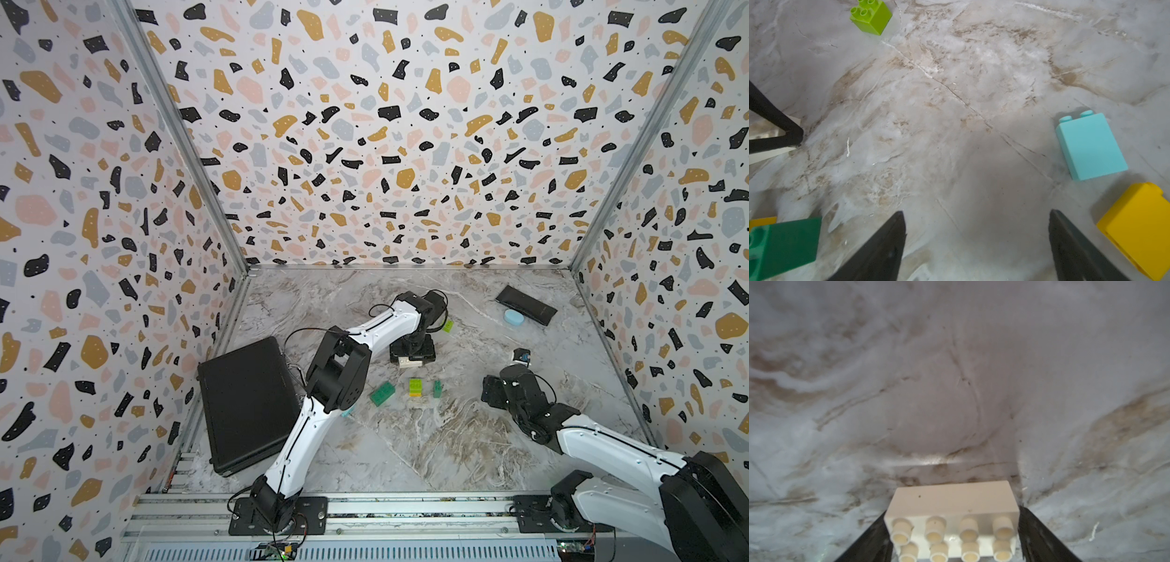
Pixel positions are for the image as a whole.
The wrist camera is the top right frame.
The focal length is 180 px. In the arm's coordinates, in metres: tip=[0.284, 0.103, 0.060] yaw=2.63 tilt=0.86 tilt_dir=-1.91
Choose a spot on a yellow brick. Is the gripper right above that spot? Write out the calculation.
Yellow brick: at (1147, 228)
Going straight down, the gripper lands at: (992, 213)
Gap right in the picture ≈ 0.094 m
Gap up in the picture ≈ -0.006 m
Picture right, in the arm's axes = (cos(yaw), sin(yaw)) = (cos(2.63), sin(2.63)) = (-0.872, 0.490)
Picture up, in the arm's axes = (-sin(yaw), cos(yaw)) = (-0.490, -0.872)
Move = gap right × picture right + gap up × picture up = 0.094 × (-0.872, 0.490) + (-0.006) × (-0.490, -0.872) = (-0.079, 0.051) m
Goal = tip + move = (0.284, 0.103) + (-0.079, 0.051) = (0.205, 0.154) m
Length of the move = √((-0.079)² + 0.051²) = 0.094 m
Lined up (within 0.02 m)? 0.094 ≥ 0.02, so no
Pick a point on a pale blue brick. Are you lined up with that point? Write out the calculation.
Pale blue brick: at (1092, 149)
Going straight down, the gripper lands at: (992, 213)
Gap right in the picture ≈ 0.072 m
Gap up in the picture ≈ 0.039 m
Picture right, in the arm's axes = (cos(yaw), sin(yaw)) = (cos(2.63), sin(2.63)) = (-0.872, 0.490)
Picture up, in the arm's axes = (-sin(yaw), cos(yaw)) = (-0.490, -0.872)
Move = gap right × picture right + gap up × picture up = 0.072 × (-0.872, 0.490) + 0.039 × (-0.490, -0.872) = (-0.082, 0.001) m
Goal = tip + move = (0.284, 0.103) + (-0.082, 0.001) = (0.202, 0.104) m
Length of the move = √((-0.082)² + 0.001²) = 0.082 m
Lined up (within 0.02 m)? 0.082 ≥ 0.02, so no
